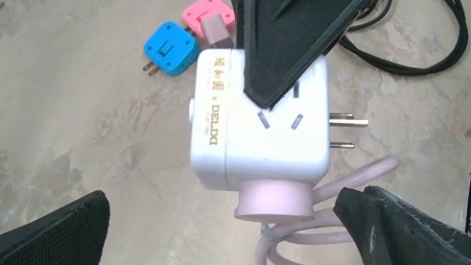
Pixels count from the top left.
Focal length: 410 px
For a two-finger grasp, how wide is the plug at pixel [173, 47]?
About 7.1 centimetres, judging by the image.

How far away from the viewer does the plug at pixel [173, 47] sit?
Somewhere near 51.8 centimetres.

